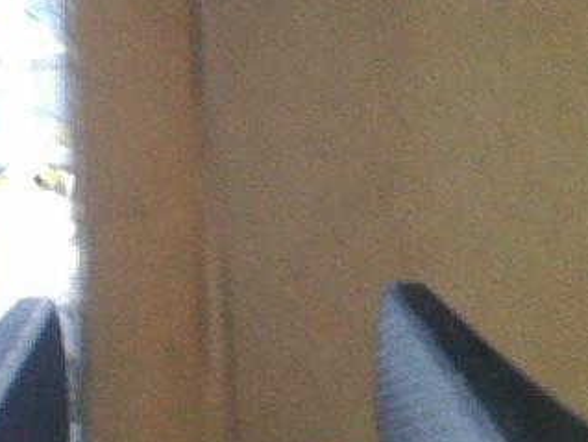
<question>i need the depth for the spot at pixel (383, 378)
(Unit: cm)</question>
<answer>11.7 cm</answer>
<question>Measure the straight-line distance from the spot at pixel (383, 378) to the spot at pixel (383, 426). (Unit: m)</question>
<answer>0.006 m</answer>
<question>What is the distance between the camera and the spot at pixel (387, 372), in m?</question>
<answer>0.114 m</answer>
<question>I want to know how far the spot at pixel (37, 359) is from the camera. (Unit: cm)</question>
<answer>10.3 cm</answer>
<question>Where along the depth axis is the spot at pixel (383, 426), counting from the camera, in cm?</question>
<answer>11.9 cm</answer>
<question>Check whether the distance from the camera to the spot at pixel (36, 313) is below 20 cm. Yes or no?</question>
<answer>yes</answer>
